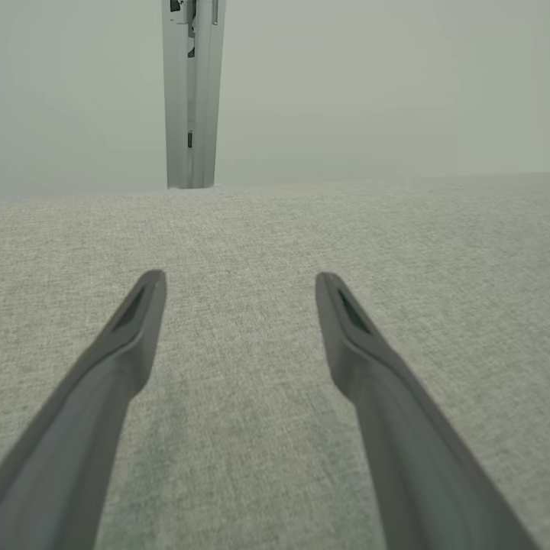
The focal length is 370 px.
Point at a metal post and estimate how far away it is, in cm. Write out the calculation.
Location: (192, 92)
Edge pixels: (164, 94), (219, 94)
Size in pixels = 219 − 164 = 55 px
Physical size ≈ 7.8 cm
Depth = focal length × physical size ÷ size in pixels = 370 × 7.8 ÷ 55 = 52.5 cm
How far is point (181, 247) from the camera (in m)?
0.200
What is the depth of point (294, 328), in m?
0.153
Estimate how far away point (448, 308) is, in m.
0.170
